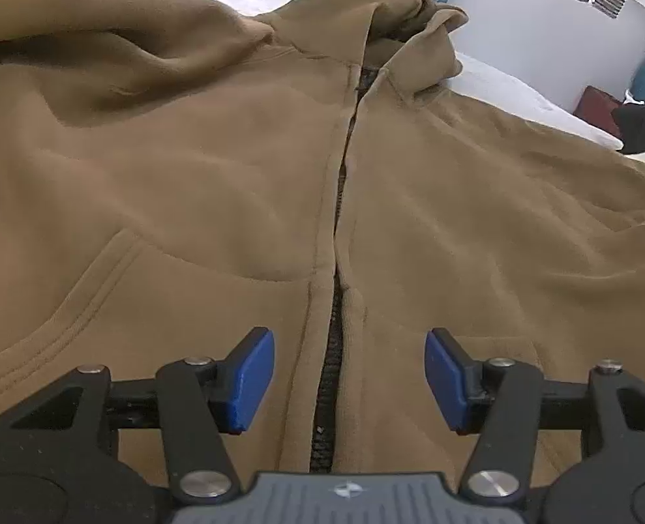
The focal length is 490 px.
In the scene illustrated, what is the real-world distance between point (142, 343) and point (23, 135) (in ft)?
0.584

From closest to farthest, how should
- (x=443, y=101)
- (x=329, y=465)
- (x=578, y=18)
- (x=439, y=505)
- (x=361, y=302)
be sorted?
(x=439, y=505) → (x=329, y=465) → (x=361, y=302) → (x=443, y=101) → (x=578, y=18)

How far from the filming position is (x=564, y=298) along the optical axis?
1.053 ft

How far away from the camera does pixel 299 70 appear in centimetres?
49.7

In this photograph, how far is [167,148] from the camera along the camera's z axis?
332mm

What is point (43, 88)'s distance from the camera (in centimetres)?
31.4

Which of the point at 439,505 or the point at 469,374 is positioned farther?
the point at 469,374

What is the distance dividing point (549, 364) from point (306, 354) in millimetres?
152

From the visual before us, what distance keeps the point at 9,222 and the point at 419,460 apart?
0.810ft

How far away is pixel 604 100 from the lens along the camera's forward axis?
194.0 centimetres

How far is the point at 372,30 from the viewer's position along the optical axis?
56.7 cm

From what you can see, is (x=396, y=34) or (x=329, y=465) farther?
(x=396, y=34)

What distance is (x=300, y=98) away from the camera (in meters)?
0.452

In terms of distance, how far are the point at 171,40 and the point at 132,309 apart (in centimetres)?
28.2

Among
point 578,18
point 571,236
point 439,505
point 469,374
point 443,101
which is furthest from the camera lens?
point 578,18

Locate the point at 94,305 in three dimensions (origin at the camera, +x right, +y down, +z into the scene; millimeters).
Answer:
(-111, 22, 217)

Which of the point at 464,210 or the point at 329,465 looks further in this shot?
the point at 464,210

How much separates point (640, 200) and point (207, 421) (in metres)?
0.523

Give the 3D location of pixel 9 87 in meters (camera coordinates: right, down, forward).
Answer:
(-0.239, -0.125, 0.294)

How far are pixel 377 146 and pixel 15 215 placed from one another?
1.000 ft

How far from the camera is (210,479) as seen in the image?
0.213ft

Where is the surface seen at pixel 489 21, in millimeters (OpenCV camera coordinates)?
(813, -1180, 2085)

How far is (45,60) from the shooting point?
0.329 m
